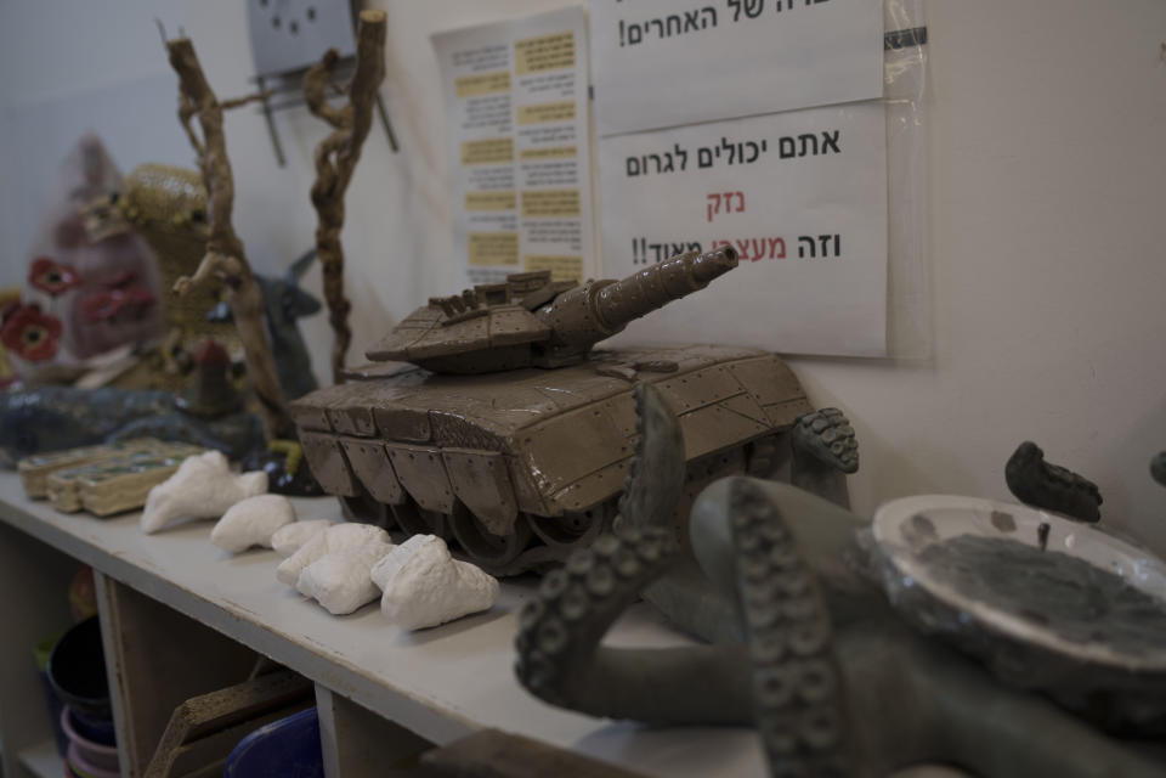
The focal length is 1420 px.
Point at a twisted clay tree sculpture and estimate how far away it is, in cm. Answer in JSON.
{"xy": [225, 235], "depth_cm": 141.1}
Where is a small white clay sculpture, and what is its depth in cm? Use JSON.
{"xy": [430, 585], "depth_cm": 103.4}
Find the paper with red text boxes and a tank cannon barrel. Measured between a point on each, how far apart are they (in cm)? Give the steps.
Paper with red text boxes: pixel (764, 218), depth ≈ 118.8 cm
Tank cannon barrel: pixel (626, 299), depth ≈ 110.4 cm
Gap in the image plane ≈ 13.9 cm
Depth gap = 118.8 - 110.4 = 8.4 cm
Total distance = √(gap in the image plane² + depth gap²) = √(13.9² + 8.4²) = 16.2 cm
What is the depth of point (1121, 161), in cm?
101.8
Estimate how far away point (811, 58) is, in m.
1.137
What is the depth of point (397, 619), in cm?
103.6
